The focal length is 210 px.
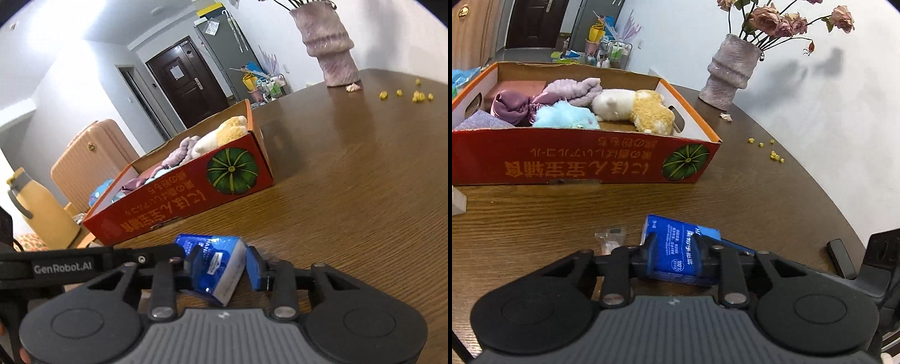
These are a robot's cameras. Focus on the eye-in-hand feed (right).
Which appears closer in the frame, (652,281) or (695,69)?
(652,281)

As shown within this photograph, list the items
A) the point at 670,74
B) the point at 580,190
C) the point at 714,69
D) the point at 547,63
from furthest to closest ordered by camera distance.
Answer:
the point at 670,74
the point at 714,69
the point at 547,63
the point at 580,190

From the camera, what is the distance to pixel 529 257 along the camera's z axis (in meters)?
0.133

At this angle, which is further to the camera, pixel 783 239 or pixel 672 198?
pixel 783 239

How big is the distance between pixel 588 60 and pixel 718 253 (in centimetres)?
261.9

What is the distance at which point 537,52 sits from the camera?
2640 millimetres

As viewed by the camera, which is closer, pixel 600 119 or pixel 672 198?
pixel 672 198

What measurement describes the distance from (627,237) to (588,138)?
9.6cm

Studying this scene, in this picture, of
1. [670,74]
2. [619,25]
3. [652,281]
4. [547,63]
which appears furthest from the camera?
[619,25]

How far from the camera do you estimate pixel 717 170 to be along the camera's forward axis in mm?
338

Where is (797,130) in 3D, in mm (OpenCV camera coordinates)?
(413, -190, 603)

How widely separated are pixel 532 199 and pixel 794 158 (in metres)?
0.716

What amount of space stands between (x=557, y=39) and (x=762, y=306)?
4.828 m

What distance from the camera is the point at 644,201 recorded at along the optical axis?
0.228 meters

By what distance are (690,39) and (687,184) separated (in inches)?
45.20

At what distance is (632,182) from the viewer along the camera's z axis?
0.238m

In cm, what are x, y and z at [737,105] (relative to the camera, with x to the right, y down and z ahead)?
(26.3, -34.1, 80.0)

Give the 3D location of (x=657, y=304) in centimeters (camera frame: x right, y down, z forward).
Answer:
(-0.5, 3.6, 5.7)

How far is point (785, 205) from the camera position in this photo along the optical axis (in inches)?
13.89

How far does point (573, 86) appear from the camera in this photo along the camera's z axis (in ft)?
0.890

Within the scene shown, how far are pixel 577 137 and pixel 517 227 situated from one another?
0.320ft

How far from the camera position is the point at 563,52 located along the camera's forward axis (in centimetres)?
230.5

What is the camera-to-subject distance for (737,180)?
1.123 ft
